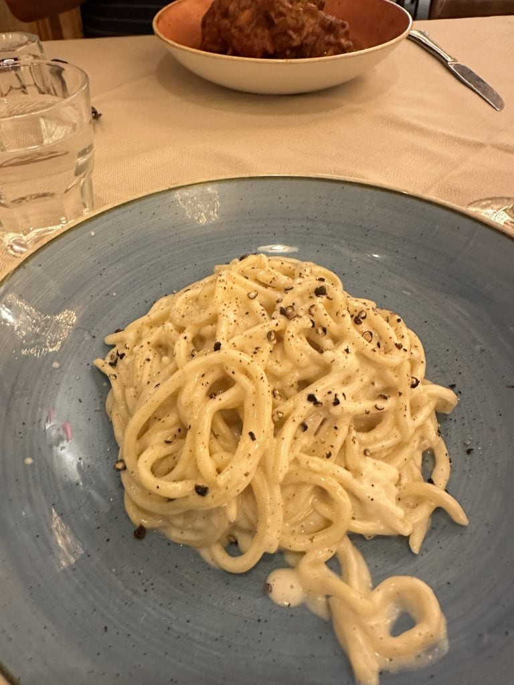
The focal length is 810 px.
What's the depth to the knife handle at pixel (x=430, y=45)? No need to be exact.
=> The knife handle at pixel (x=430, y=45) sits about 801 mm away.
